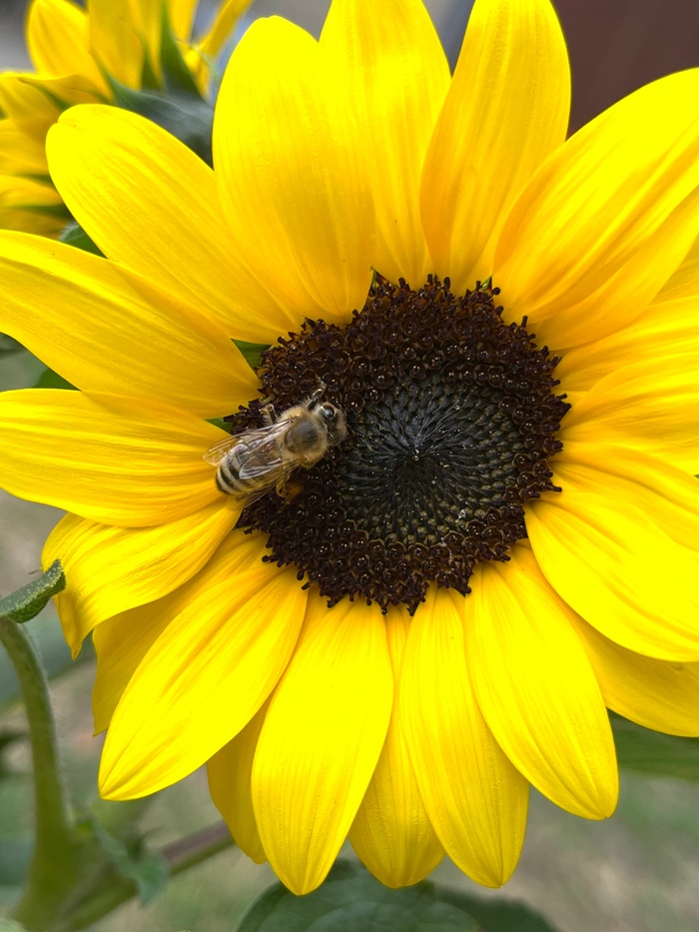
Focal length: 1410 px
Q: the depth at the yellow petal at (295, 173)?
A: 5.0 inches
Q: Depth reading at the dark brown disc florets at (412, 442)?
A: 5.7 inches
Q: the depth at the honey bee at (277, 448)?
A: 5.5 inches
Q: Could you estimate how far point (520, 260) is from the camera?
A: 5.3 inches
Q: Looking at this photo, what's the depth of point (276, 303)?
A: 5.4 inches
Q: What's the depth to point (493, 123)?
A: 5.0 inches
